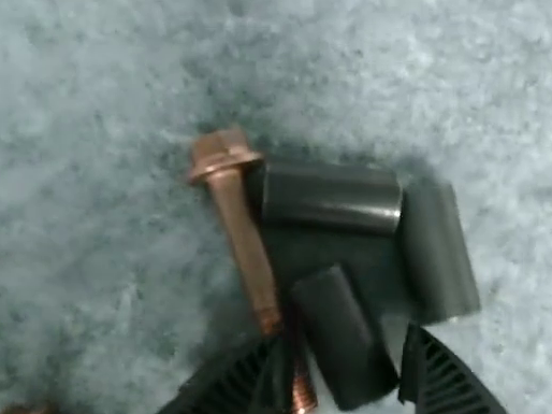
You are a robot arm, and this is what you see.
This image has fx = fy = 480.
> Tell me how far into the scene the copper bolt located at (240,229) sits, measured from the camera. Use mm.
approx. 121 mm
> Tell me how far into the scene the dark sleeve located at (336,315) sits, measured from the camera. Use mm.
approx. 119 mm
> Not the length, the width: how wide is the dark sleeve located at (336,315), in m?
approx. 0.018 m
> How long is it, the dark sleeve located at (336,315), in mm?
approx. 35 mm
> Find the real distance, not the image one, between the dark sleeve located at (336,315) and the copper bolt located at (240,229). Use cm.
approx. 3.2 cm
